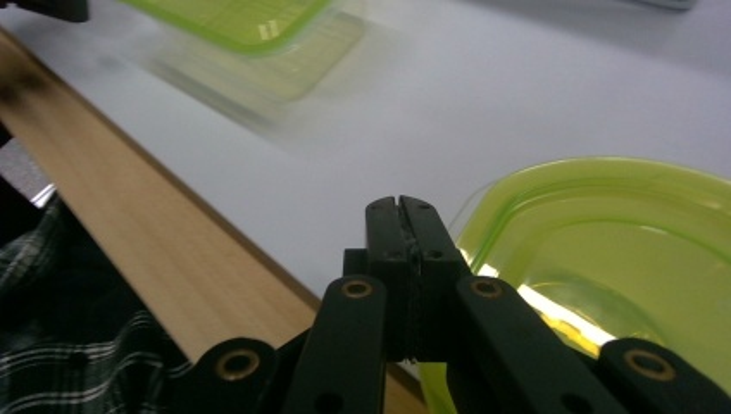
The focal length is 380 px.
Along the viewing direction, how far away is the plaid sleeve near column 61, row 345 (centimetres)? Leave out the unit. 24.0
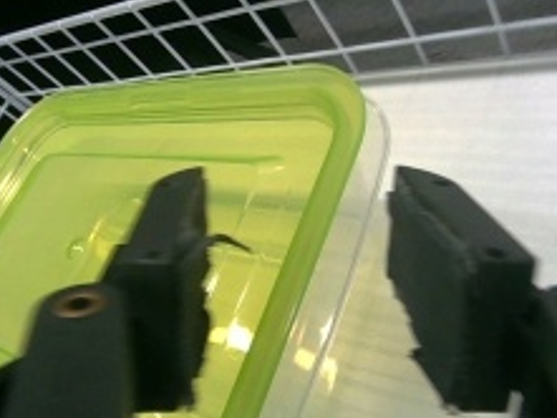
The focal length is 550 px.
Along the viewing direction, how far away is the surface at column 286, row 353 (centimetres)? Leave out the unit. 9.5
